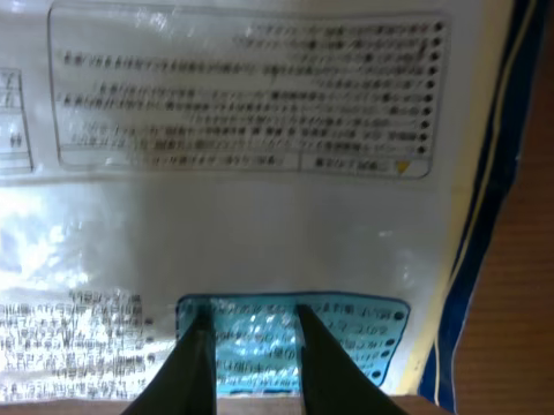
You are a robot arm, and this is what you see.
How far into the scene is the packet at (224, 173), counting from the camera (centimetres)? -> 10.7 centimetres
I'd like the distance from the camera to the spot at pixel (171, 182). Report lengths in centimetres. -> 10.5 centimetres
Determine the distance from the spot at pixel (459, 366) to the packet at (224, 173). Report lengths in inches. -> 4.7 inches
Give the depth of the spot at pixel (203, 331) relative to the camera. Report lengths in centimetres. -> 8.1 centimetres
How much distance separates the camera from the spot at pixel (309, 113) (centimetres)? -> 10.6 centimetres
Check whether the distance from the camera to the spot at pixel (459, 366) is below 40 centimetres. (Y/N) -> Y
